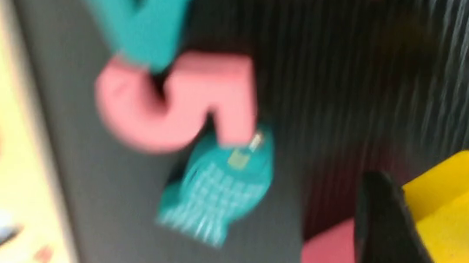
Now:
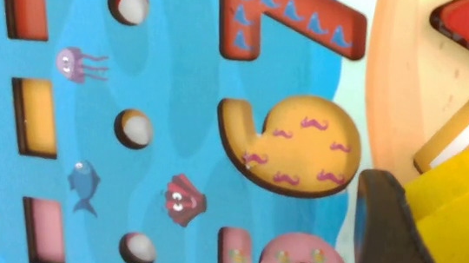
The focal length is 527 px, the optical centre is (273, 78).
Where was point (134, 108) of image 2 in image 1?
out of view
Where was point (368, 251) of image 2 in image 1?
on the gripper
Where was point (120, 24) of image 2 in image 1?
out of view
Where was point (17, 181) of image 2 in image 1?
out of view
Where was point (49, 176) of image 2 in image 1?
out of view
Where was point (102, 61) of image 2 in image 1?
out of view
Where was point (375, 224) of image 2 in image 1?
on the gripper
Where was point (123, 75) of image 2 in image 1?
out of view
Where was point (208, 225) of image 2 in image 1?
out of view
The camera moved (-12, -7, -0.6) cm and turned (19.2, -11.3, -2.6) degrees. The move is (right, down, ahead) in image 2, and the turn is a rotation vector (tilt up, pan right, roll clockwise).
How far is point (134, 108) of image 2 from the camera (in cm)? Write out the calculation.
Match in image 1: out of view, so can't triangulate
Depth by eye ≈ 15.1 cm
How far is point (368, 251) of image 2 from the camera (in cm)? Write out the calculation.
Match in image 1: it moves with the camera, so can't triangulate
Depth by eye ≈ 7.9 cm
